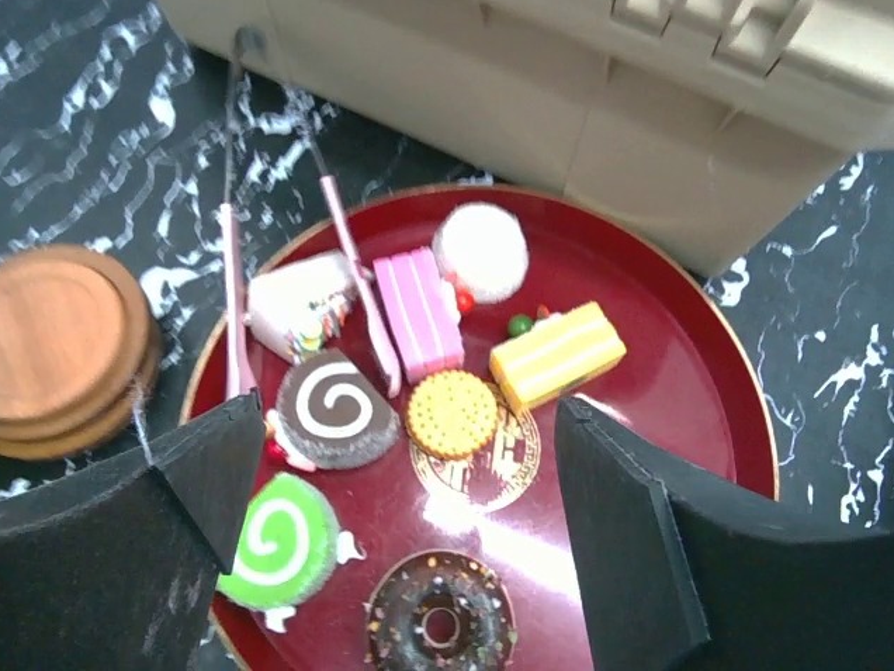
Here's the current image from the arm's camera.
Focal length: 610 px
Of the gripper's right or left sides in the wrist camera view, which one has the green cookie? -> left
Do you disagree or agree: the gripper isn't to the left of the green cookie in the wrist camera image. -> agree
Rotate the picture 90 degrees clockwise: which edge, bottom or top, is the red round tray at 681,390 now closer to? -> bottom
